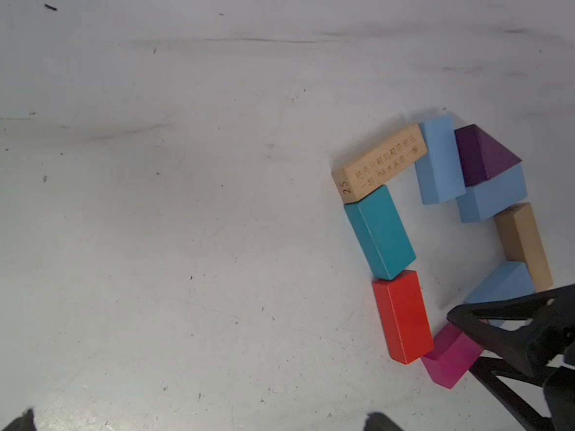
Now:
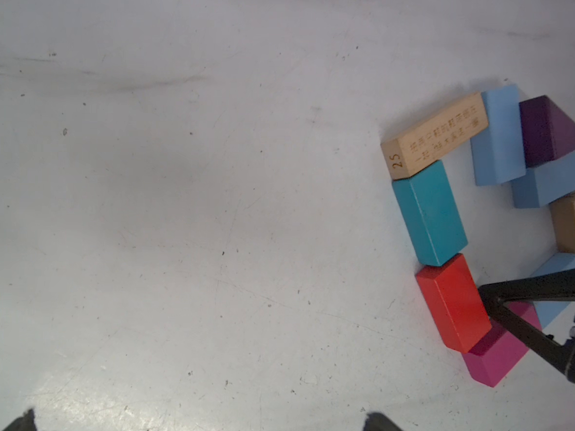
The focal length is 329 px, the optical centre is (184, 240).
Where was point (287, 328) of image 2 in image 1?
[253, 343]
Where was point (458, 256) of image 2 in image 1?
[408, 271]
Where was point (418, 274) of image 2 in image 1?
[373, 287]
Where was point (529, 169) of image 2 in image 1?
[469, 188]
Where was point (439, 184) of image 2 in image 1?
[385, 206]
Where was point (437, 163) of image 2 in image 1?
[382, 187]
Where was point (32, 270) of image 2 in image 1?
[18, 302]
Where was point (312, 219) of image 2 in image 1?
[272, 243]
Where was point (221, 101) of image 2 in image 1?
[184, 144]
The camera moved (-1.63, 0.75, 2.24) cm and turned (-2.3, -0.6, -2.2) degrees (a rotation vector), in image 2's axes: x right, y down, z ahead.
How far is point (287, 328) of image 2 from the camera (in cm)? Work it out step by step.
In image 1: (253, 343)
Lens distortion: small, but non-square pixels can throw off triangulation
Depth by eye ≈ 20.4 cm
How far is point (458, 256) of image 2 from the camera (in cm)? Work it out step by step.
In image 1: (408, 271)
Lens distortion: small
Without the rotation = (408, 271) rotated by (2.3, 0.6, 2.2) degrees = (411, 267)
Disparity in x = 411 − 458 = -47 px
Pixels from centre = 411 − 184 = 227 px
Depth = (focal length × move right − pixels from centre × move ahead) / disparity = (329 × (-1.63) − 227 × 2.24) / (-47) = (-536.27 − 508.48) / (-47) = -1044.75 / (-47) = 22.2 cm
